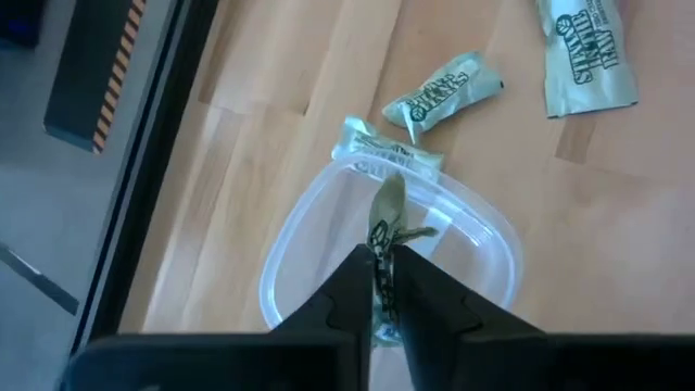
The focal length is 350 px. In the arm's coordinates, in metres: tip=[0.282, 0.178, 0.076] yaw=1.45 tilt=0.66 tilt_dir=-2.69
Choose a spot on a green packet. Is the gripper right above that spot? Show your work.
Green packet: at (590, 77)
Spot straight below the gripper: (428, 262)
Offset right in the picture ≈ 0.074 m
Offset up in the picture ≈ 0.077 m
Picture right, in the arm's axes = (cos(yaw), sin(yaw)) = (cos(1.45), sin(1.45)) = (0.121, 0.993)
Picture up, in the arm's axes = (-sin(yaw), cos(yaw)) = (-0.993, 0.121)
Move = offset right × picture right + offset up × picture up = 0.074 × (0.121, 0.993) + 0.077 × (-0.993, 0.121) = (-0.068, 0.083) m
Goal = tip + move = (0.282, 0.178) + (-0.068, 0.083) = (0.214, 0.261) m
Distance to move = √((-0.068)² + 0.083²) = 0.107 m
Lined up (within 0.02 m)? 0.107 ≥ 0.02, so no
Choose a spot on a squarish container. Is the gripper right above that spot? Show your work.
Squarish container: at (474, 250)
Spot straight below the gripper: (428, 262)
Offset right in the picture ≈ 0.021 m
Offset up in the picture ≈ 0.006 m
Picture right, in the arm's axes = (cos(yaw), sin(yaw)) = (cos(1.45), sin(1.45)) = (0.121, 0.993)
Picture up, in the arm's axes = (-sin(yaw), cos(yaw)) = (-0.993, 0.121)
Move = offset right × picture right + offset up × picture up = 0.021 × (0.121, 0.993) + 0.006 × (-0.993, 0.121) = (-0.003, 0.022) m
Goal = tip + move = (0.282, 0.178) + (-0.003, 0.022) = (0.279, 0.200) m
Distance to move = √((-0.003)² + 0.022²) = 0.022 m
Lined up (within 0.02 m)? 0.022 ≥ 0.02, so no
